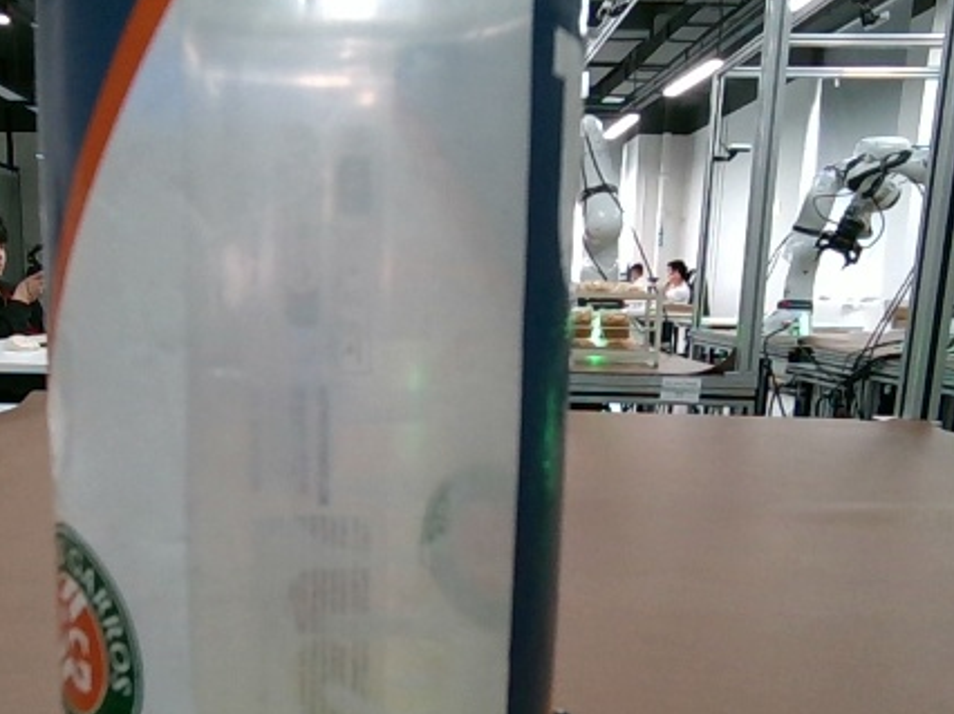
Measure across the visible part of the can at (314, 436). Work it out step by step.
Physical size ≈ 6.3 cm
Edge pixels: (52, 436), (560, 436)
Size in the image = 560 - 52 = 508 px
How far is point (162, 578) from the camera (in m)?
0.100
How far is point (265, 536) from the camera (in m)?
0.097
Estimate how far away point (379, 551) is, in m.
0.099
